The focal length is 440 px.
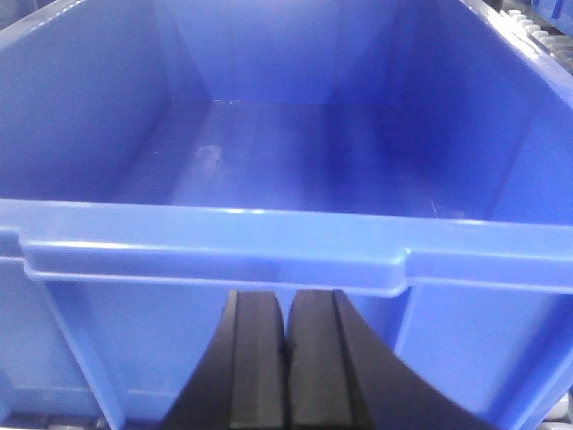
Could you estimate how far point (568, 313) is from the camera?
0.541 feet

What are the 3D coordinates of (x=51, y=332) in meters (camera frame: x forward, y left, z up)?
(0.183, 0.095, -0.054)

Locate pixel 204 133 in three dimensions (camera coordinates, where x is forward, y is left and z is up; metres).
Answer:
(0.534, 0.098, 0.081)

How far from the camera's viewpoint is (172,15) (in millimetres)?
543

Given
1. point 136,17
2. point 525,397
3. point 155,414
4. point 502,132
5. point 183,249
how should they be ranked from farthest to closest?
1. point 136,17
2. point 502,132
3. point 155,414
4. point 525,397
5. point 183,249

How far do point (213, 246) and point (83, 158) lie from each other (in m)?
0.28

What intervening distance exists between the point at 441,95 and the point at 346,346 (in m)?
0.39

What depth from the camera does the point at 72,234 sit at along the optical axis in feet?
0.45

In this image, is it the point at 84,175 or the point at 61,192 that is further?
the point at 84,175

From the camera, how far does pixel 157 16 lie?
538 millimetres

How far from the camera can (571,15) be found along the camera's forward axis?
33.25 inches

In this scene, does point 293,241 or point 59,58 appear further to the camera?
point 59,58

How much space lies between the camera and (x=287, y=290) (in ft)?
0.47

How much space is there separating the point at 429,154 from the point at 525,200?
20.1cm

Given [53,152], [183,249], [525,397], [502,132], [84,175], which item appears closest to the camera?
[183,249]

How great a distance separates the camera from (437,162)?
0.43m

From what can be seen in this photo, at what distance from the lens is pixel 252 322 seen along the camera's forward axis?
94 mm

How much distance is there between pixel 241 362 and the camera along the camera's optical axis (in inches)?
3.27

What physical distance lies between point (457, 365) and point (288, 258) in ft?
0.34

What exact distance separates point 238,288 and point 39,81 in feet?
0.83

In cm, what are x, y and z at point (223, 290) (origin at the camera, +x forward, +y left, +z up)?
(15.8, 2.2, -3.2)

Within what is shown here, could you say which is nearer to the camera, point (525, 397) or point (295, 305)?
point (295, 305)

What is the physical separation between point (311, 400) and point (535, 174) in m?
0.23
